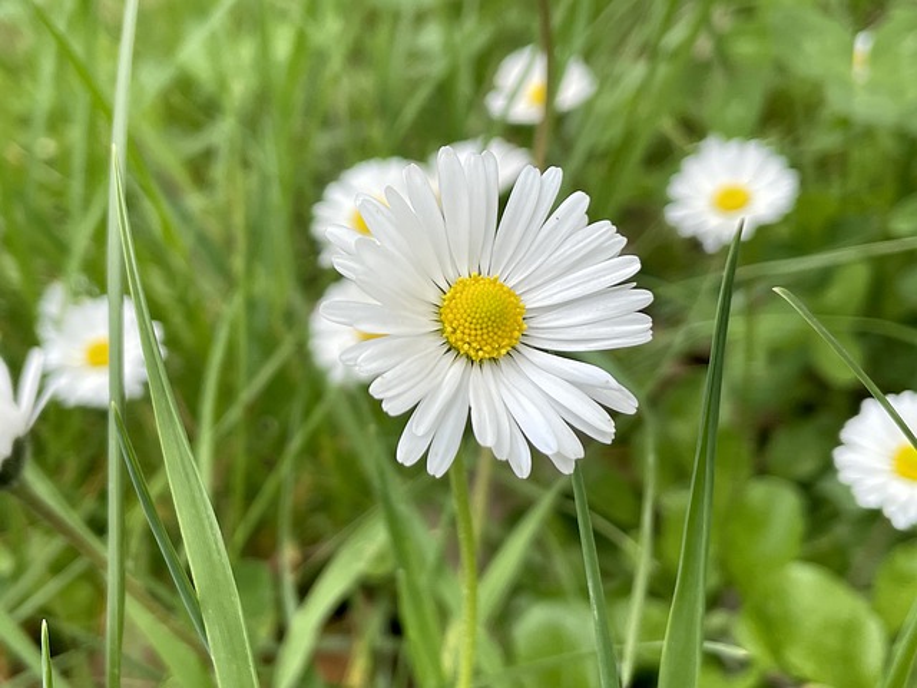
Quick check: how far is the grass blade at (698,513) from the yellow disc floret at (482,317)? (in cm) Just the number.
2.1
What's the camera's distance to the curved grass blade at (158,528)? (in cm) Just the number.
9.5
How far is the grass blade at (698,513) from me, looking through this camera? (in cm) Just the number.
9.5
